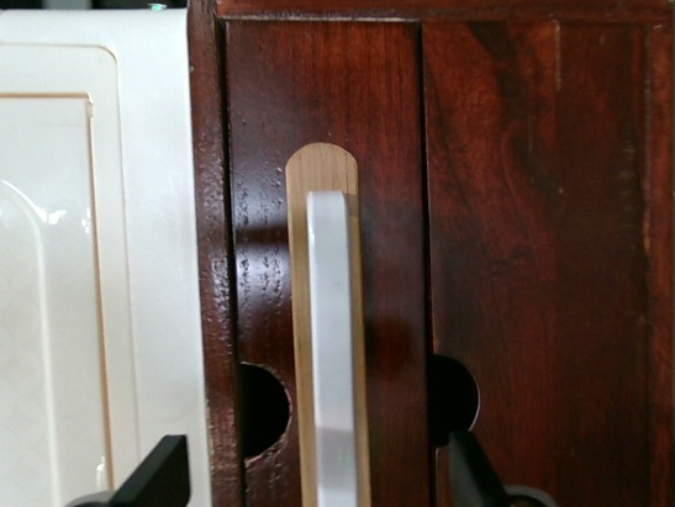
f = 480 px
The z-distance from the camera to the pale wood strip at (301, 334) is 19.8 centimeters.
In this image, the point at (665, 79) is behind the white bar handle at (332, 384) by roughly 3.0 centimeters.
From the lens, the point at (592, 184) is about 20.2 centimeters away.
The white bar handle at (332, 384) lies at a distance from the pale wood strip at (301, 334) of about 3.3 centimeters.
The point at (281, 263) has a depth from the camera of 20.1 centimeters.
